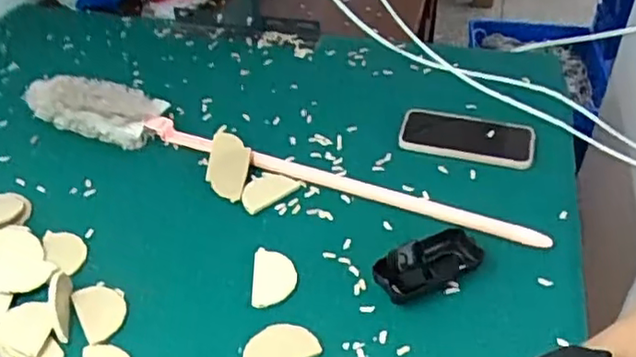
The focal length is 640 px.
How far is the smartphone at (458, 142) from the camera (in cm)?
81.5
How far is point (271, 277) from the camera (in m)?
0.644
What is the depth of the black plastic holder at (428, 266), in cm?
64.5
